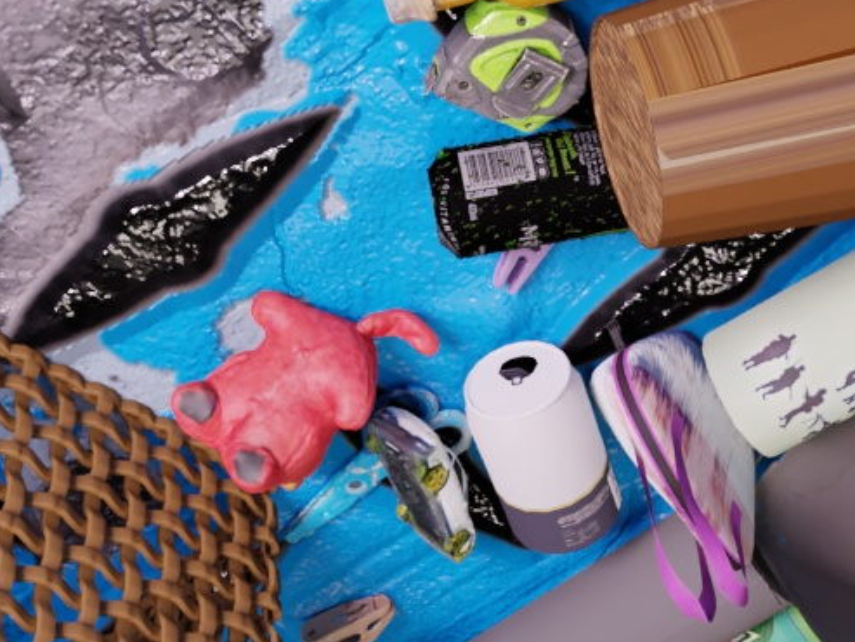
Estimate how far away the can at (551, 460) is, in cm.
86.1
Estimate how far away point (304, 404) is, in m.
0.78
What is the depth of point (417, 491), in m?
0.85
